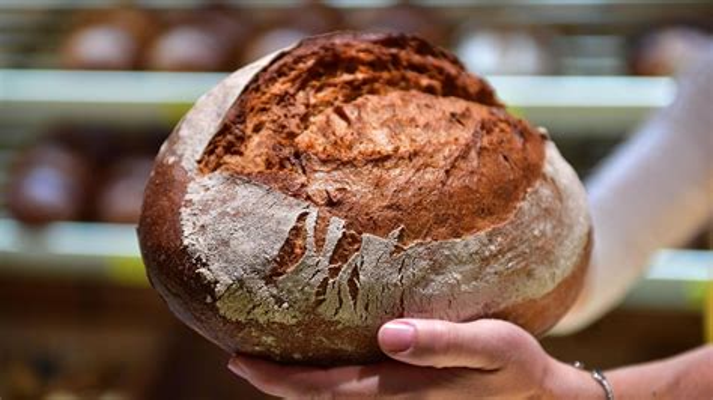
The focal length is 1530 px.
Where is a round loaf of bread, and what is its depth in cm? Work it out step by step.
Pixel: (360, 205)
Endpoints: (143, 209), (581, 200)
Size in the image = √((581 - 143)² + (209 - 200)²) = 438 px
Physical size ≈ 22.0 cm
Distance = focal length × physical size / size in the image = 1530 × 22.0 / 438 = 76.8 cm
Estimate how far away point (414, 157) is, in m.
0.772
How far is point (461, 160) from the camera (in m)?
0.777
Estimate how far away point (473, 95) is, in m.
0.846
